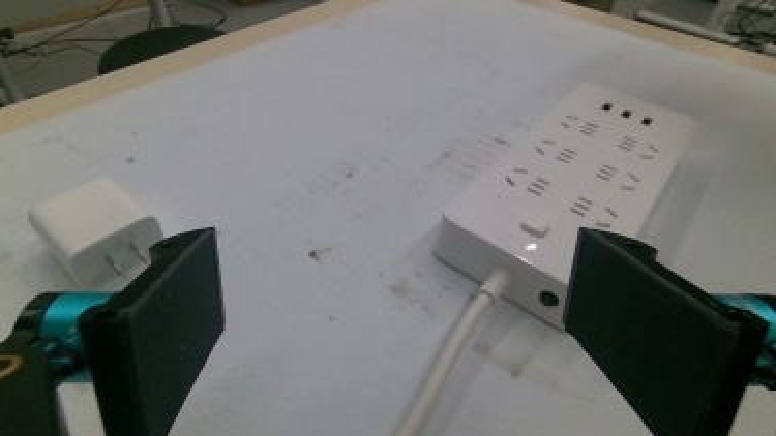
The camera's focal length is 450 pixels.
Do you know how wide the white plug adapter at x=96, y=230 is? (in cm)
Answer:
4.5
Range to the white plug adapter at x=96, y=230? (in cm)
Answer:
22.1
